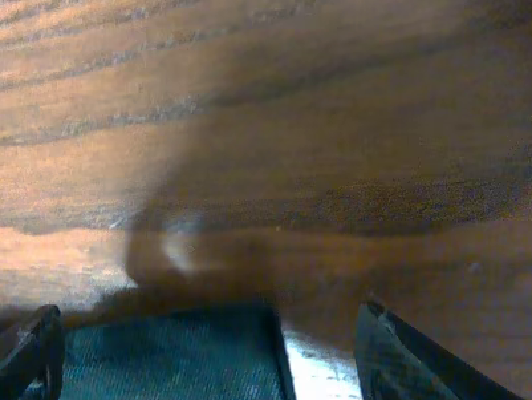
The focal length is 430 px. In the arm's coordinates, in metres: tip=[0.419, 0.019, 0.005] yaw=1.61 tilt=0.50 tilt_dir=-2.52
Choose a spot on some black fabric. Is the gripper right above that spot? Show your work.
Black fabric: pixel (187, 367)
Going straight down, the gripper lands at: (220, 320)
Error right in the image ≈ -0.009 m
Error up in the image ≈ -0.013 m
Image right, in the arm's axes = (cos(yaw), sin(yaw)) = (cos(1.61), sin(1.61)) = (-0.039, 0.999)
Image up, in the arm's axes = (-sin(yaw), cos(yaw)) = (-0.999, -0.039)
Move = error right × image right + error up × image up = -0.009 × (-0.039, 0.999) + (-0.013) × (-0.999, -0.039) = (0.013, -0.008) m
Target = tip + move = (0.419, 0.019) + (0.013, -0.008) = (0.432, 0.011) m
Length of the move = √(0.013² + (-0.008)²) = 0.015 m
Lined up (within 0.02 m)? 0.015 < 0.02, so yes
